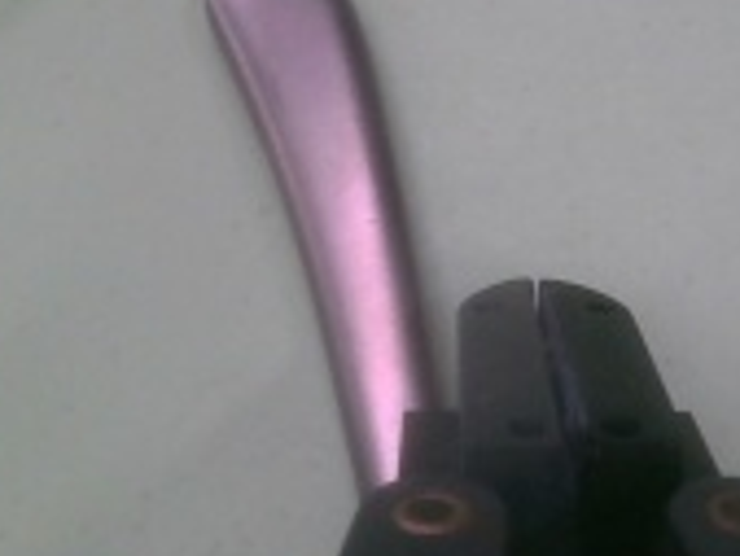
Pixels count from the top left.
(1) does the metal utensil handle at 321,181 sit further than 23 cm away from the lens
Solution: no
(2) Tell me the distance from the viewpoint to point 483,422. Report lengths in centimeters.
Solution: 8 cm
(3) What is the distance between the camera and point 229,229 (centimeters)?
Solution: 12 cm
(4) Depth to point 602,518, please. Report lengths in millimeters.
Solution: 73 mm
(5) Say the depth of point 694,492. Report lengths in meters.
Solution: 0.07 m
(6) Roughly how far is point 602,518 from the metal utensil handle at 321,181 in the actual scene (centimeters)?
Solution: 6 cm
